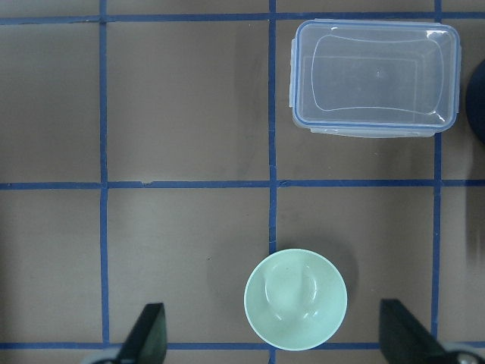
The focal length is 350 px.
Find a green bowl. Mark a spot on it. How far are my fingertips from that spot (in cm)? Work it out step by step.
Where the fingertips would meet: at (269, 309), depth ≈ 16.0 cm
Green bowl: at (295, 292), depth ≈ 50.4 cm
Ahead = object depth - fingertip depth = 50.4 - 16.0 = 34.4 cm
Right of the fingertips ≈ 6.2 cm
Down from the fingertips ≈ 10.0 cm
Total distance = sqrt(ahead^2 + right^2 + down^2) = sqrt(34.4^2 + 6.2^2 + 10.0^2) = 36.4 cm
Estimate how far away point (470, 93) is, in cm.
49.1
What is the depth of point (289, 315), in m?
0.501
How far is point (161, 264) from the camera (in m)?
0.511
